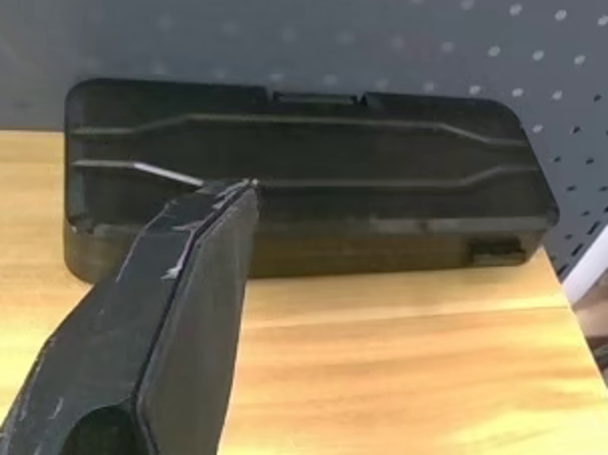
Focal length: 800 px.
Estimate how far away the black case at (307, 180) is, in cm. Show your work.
True span: about 19.4 cm
Opposite edges: (65, 180), (544, 180)
Span in pixels = 544 - 65 = 479 px
Distance = focal length * true span / span in pixels = 800 * 19.4 / 479 = 32.4 cm
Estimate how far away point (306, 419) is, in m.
0.29
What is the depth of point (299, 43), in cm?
32.6
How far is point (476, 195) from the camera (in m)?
0.34
